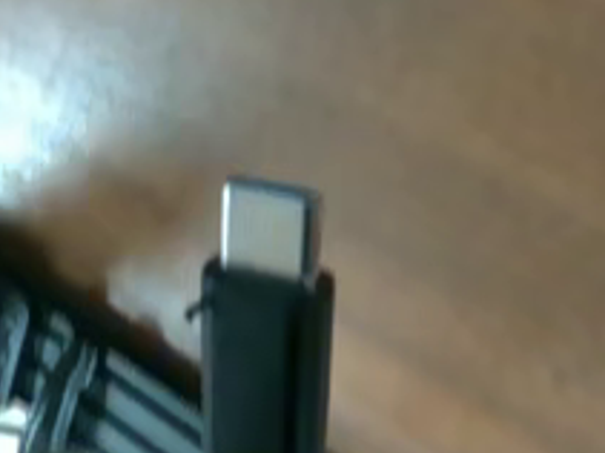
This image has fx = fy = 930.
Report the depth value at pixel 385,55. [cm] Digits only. 37.1
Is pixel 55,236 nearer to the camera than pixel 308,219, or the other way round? pixel 308,219
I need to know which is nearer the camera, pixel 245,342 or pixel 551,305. pixel 245,342
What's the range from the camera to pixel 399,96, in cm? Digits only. 36.9
